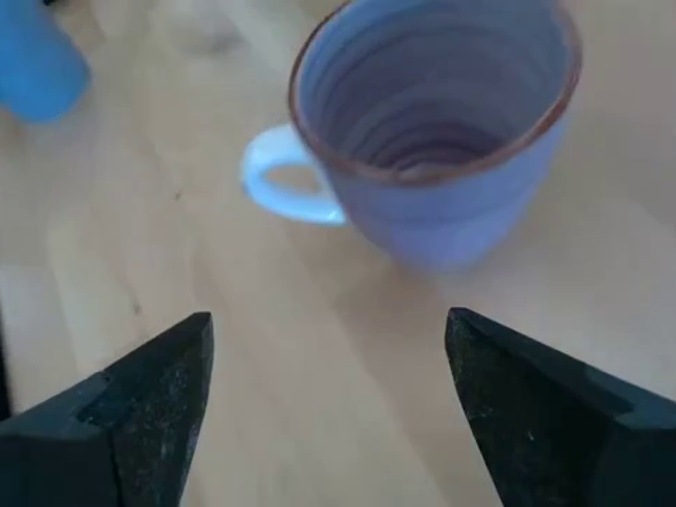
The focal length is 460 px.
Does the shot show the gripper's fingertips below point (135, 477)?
No
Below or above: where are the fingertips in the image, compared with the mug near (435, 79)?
Below
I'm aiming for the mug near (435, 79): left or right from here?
Right
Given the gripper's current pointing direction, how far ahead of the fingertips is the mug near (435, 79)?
101 mm
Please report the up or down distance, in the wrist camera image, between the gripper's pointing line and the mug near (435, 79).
57 mm up
